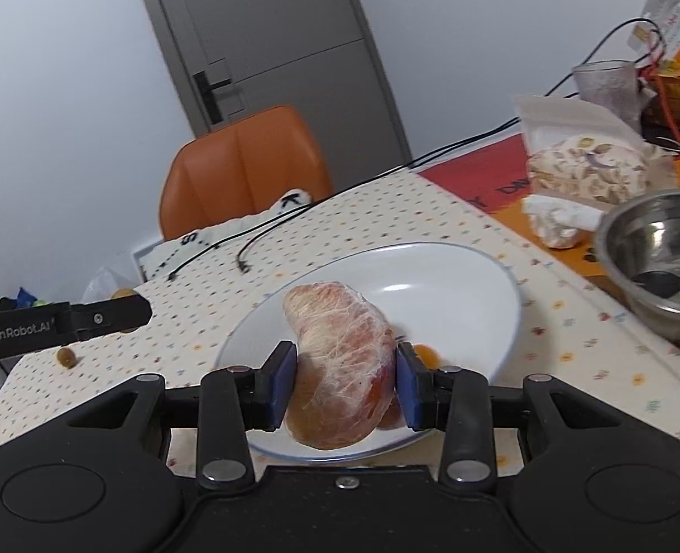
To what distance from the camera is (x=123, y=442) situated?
0.200 feet

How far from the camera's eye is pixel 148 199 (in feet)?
5.651

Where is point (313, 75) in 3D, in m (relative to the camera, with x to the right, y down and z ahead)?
(-0.121, -0.885, 1.696)

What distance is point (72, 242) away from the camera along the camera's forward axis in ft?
5.523

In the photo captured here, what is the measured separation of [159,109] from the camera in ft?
5.218

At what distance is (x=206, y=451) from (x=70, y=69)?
2.004 meters

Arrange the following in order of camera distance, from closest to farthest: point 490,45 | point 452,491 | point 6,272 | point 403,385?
1. point 452,491
2. point 403,385
3. point 490,45
4. point 6,272

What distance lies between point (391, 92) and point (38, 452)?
6.468 feet

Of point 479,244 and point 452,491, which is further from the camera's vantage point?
point 479,244

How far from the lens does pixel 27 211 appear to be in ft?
5.129

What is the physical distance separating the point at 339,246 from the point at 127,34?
64.87 inches

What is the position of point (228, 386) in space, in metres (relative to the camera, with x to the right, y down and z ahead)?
(-0.025, 0.025, 0.088)

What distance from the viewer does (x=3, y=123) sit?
137.1 cm

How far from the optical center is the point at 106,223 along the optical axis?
5.597 feet

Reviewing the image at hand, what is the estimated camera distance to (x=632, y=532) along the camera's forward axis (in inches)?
1.47

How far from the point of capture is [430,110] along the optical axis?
1.519 metres

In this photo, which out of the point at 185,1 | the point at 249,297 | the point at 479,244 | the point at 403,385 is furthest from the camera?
the point at 185,1

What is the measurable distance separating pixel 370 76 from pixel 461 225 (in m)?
1.593

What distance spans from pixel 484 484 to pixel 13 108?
2166mm

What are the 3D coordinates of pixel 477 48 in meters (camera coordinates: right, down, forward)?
(0.397, -0.651, 1.026)

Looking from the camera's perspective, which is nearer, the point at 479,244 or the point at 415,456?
the point at 415,456

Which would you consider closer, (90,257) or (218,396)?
(218,396)

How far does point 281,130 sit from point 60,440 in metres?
0.982
